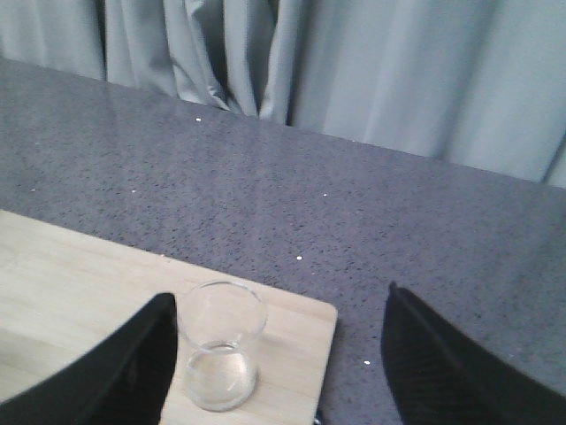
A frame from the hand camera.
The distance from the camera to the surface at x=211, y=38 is 57.2 cm.
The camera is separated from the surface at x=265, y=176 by 49.9 cm.
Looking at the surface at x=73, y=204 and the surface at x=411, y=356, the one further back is the surface at x=73, y=204.
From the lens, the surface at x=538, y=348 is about 34.0 cm away.
